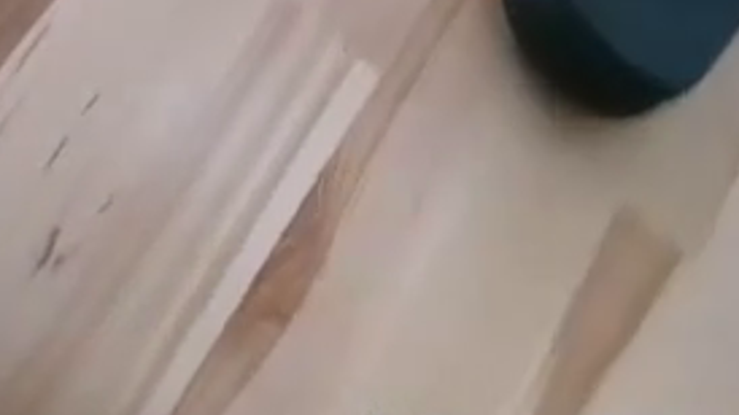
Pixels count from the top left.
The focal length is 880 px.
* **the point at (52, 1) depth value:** 24 cm.
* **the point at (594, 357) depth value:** 29 cm.
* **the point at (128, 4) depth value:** 25 cm.
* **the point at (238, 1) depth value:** 27 cm.
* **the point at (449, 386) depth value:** 27 cm.
